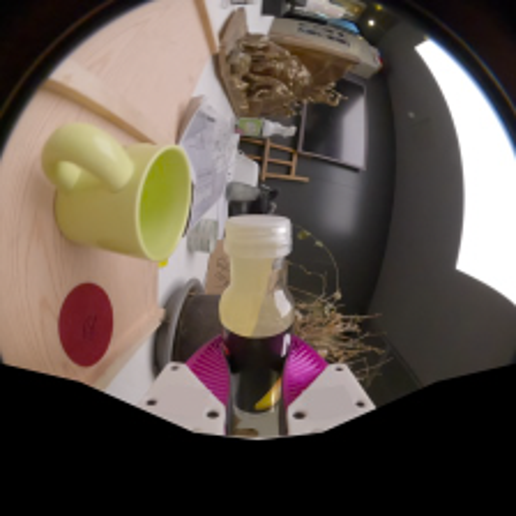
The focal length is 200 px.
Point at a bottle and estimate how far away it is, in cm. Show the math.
Position in the image: (256, 307)
Edge pixels: (219, 314), (293, 314)
Size in the image = 293 - 219 = 74 px
Physical size ≈ 4.1 cm
Distance = focal length * physical size / size in the image = 200 * 4.1 / 74 = 11.1 cm
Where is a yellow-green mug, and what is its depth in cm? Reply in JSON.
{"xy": [132, 199], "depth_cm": 8.0}
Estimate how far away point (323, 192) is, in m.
2.303
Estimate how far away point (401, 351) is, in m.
1.718
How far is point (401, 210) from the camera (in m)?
2.138
